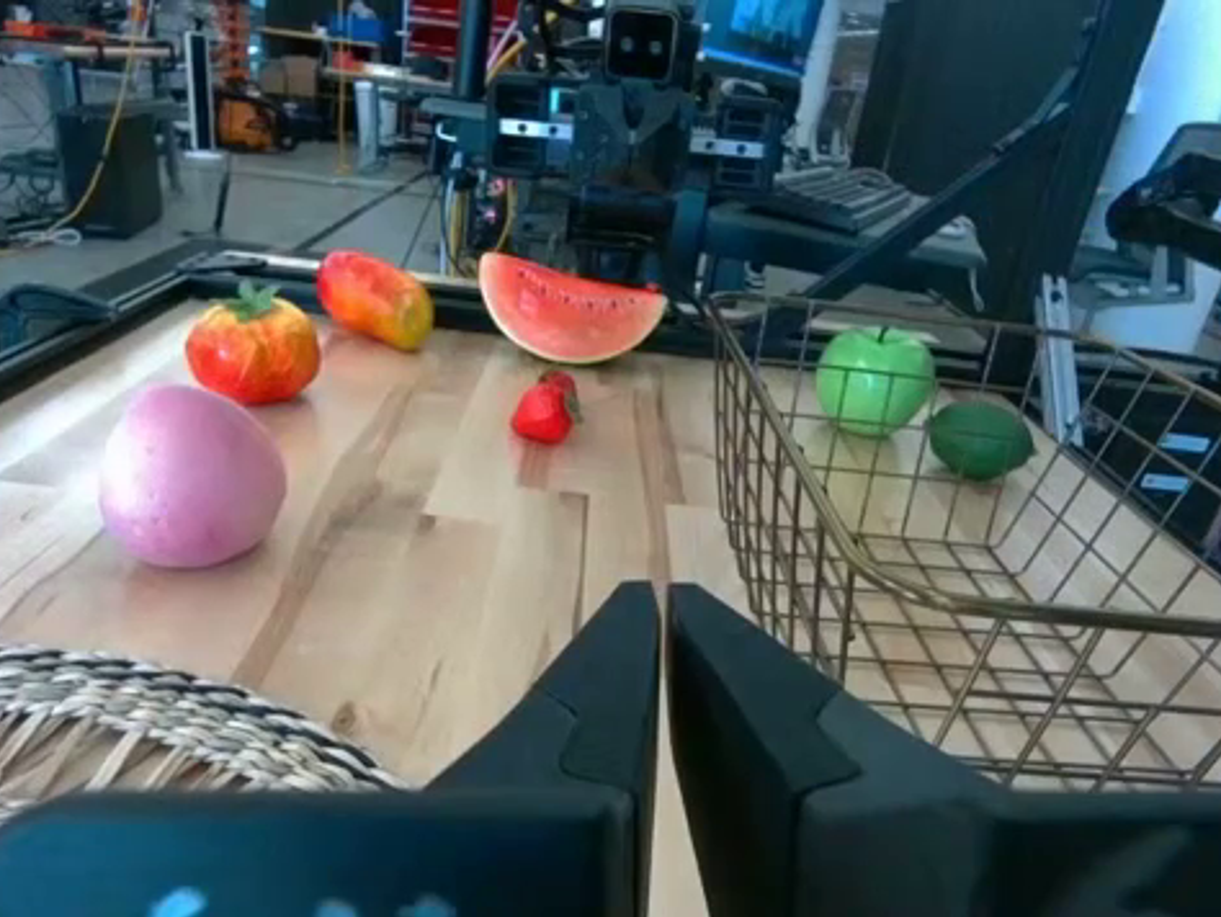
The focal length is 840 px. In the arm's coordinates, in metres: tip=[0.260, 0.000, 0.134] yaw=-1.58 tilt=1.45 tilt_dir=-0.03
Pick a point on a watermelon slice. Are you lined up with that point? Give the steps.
Watermelon slice: pixel (573, 300)
Going straight down, the gripper lands: below the image
Error right in the image ≈ -0.012 m
Error up in the image ≈ 0.401 m
Image right, in the arm's axes = (cos(yaw), sin(yaw)) = (cos(-1.58), sin(-1.58)) = (-0.009, -1.000)
Image up, in the arm's axes = (-sin(yaw), cos(yaw)) = (1.000, -0.009)
Move = error right × image right + error up × image up = -0.012 × (-0.009, -1.000) + 0.401 × (1.000, -0.009) = (0.401, 0.008) m
Target = tip + move = (0.260, 0.000) + (0.401, 0.008) = (0.661, 0.008) m
Distance to move = √(0.401² + 0.008²) = 0.401 m
Lined up (within 0.02 m)? 0.401 ≥ 0.02, so no
